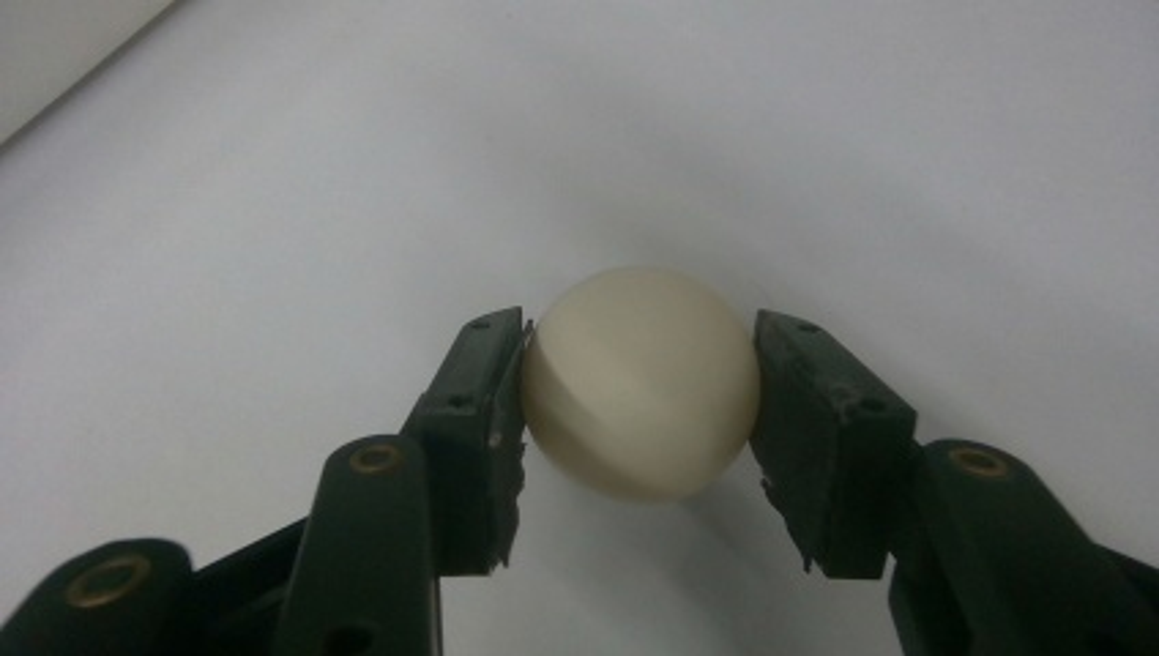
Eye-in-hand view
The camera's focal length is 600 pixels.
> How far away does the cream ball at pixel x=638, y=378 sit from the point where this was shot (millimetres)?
89
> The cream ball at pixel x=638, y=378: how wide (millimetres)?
37
